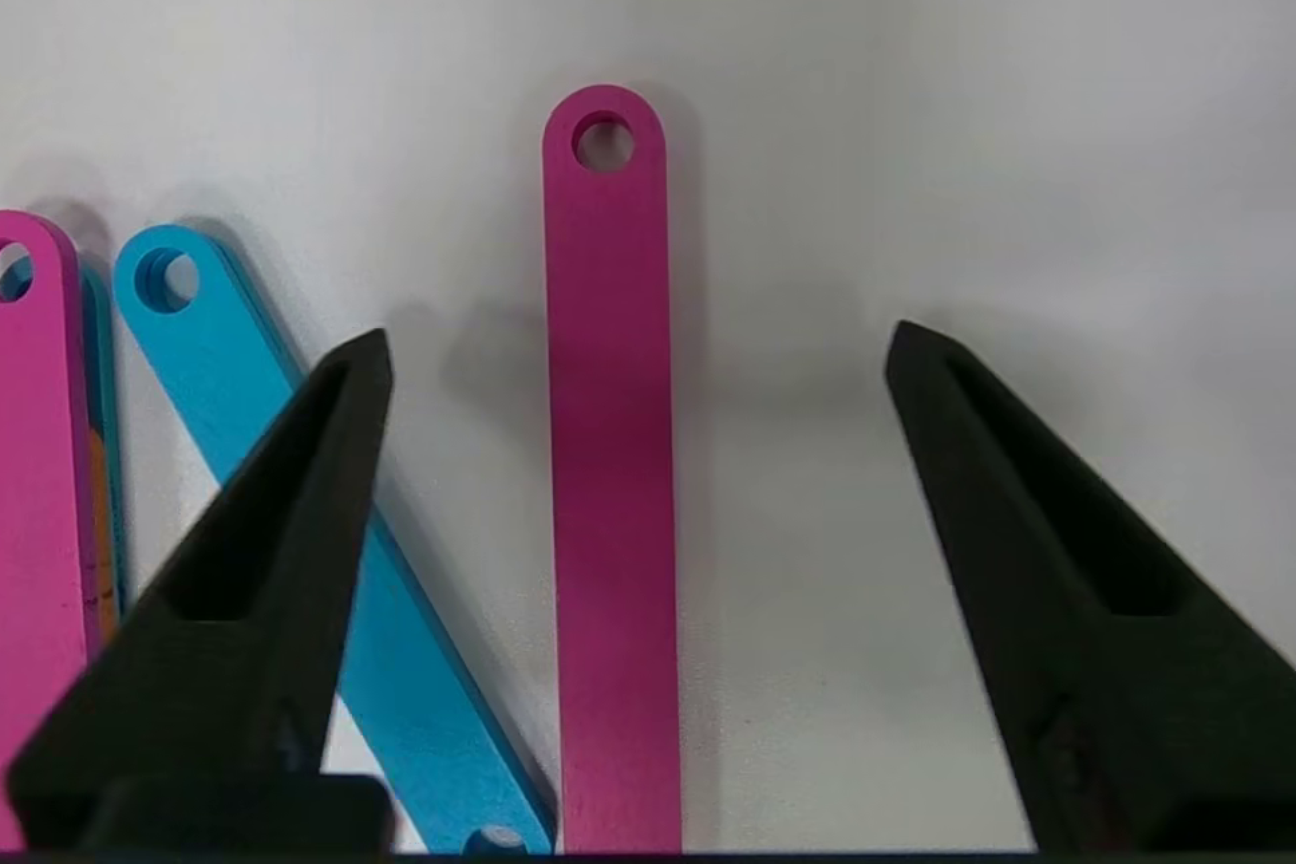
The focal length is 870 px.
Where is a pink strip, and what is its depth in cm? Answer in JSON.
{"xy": [604, 209], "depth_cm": 12.8}
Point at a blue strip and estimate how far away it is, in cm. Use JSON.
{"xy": [224, 366], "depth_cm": 13.3}
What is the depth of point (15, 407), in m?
0.131
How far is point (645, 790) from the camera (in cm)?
13.0
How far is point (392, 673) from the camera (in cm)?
13.2
